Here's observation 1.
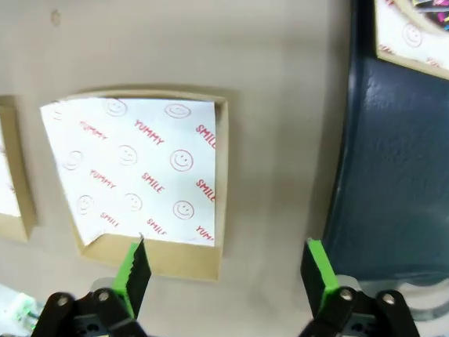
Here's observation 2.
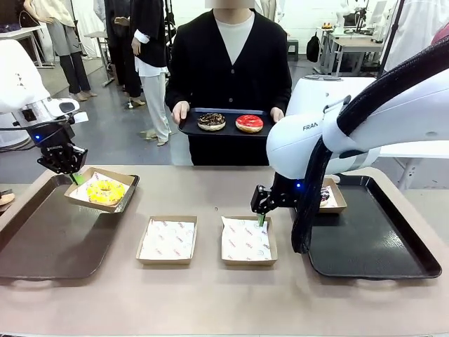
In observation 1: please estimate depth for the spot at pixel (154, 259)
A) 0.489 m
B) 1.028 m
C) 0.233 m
C
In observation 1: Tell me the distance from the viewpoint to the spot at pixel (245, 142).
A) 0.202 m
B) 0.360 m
A
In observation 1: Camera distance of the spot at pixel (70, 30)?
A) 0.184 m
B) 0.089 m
A
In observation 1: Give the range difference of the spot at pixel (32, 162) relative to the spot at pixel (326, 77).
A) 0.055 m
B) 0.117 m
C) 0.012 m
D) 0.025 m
A
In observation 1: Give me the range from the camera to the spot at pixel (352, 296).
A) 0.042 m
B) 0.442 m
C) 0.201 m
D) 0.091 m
D
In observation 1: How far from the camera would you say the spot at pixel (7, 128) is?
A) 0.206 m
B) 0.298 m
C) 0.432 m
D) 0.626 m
A
